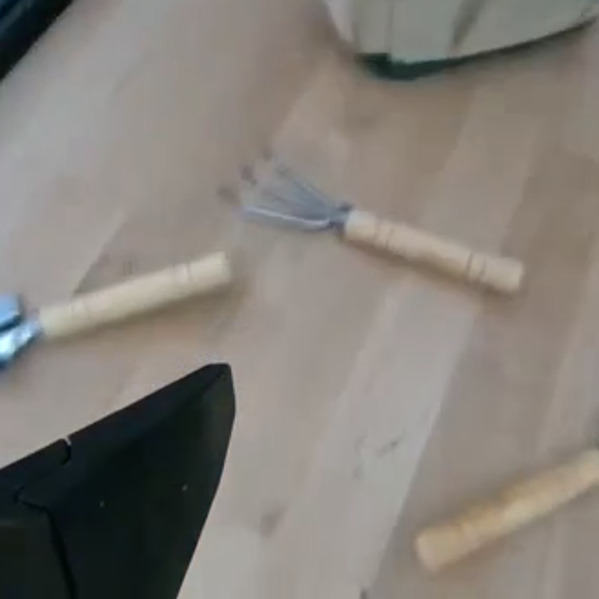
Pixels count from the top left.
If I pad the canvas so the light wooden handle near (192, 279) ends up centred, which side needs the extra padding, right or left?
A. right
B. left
B

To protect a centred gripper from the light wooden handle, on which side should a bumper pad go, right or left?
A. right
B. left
B

